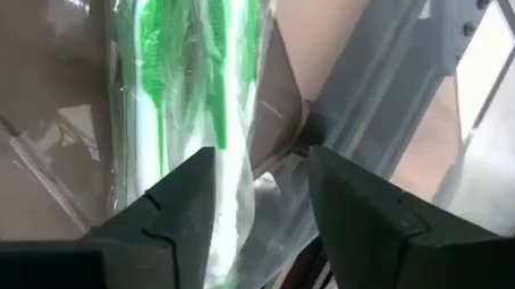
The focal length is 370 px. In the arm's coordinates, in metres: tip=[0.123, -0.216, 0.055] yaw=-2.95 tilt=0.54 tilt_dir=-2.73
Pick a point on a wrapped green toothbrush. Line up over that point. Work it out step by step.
Wrapped green toothbrush: pixel (180, 49)
Spot straight below the gripper: (241, 147)
Gap right in the picture ≈ -0.016 m
Gap up in the picture ≈ 0.033 m
Picture right, in the arm's axes = (cos(yaw), sin(yaw)) = (cos(-2.95), sin(-2.95)) = (-0.982, -0.190)
Picture up, in the arm's axes = (-sin(yaw), cos(yaw)) = (0.190, -0.982)
Move = gap right × picture right + gap up × picture up = -0.016 × (-0.982, -0.190) + 0.033 × (0.190, -0.982) = (0.022, -0.029) m
Target = tip + move = (0.123, -0.216) + (0.022, -0.029) = (0.145, -0.245) m
Length of the move = √(0.022² + (-0.029)²) = 0.036 m
Lined up already (within 0.02 m)? 0.036 ≥ 0.02, so no
